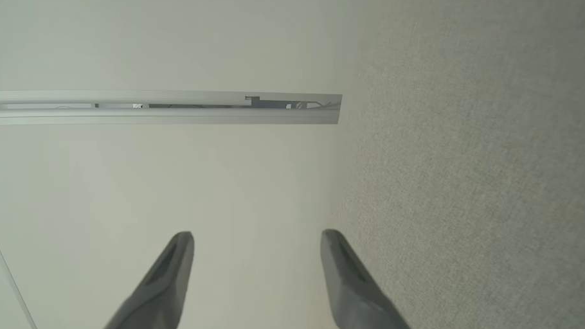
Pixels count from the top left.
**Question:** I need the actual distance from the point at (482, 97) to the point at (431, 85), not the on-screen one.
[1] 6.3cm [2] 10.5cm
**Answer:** 1

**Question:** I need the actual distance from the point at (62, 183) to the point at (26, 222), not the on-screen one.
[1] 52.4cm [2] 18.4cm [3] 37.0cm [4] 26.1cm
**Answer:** 2

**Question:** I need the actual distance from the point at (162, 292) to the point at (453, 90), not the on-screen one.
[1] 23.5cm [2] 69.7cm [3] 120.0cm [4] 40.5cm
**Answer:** 1

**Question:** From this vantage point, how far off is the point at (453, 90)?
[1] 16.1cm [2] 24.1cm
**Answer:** 2

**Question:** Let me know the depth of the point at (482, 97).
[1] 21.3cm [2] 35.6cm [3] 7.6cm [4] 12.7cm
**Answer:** 1

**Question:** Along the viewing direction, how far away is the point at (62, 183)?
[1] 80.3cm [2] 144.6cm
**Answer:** 1

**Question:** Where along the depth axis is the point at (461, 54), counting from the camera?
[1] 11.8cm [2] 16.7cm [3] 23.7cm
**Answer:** 3

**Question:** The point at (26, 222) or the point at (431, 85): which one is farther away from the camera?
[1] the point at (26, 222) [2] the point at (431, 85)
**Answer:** 1

